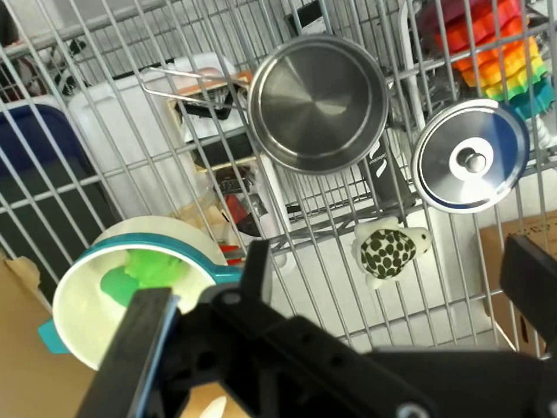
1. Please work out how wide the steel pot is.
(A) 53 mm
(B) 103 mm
(B) 103 mm
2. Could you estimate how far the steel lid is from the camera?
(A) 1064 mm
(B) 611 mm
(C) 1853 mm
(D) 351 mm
(D) 351 mm
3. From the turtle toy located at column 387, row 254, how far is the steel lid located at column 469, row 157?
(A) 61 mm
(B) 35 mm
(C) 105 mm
(C) 105 mm
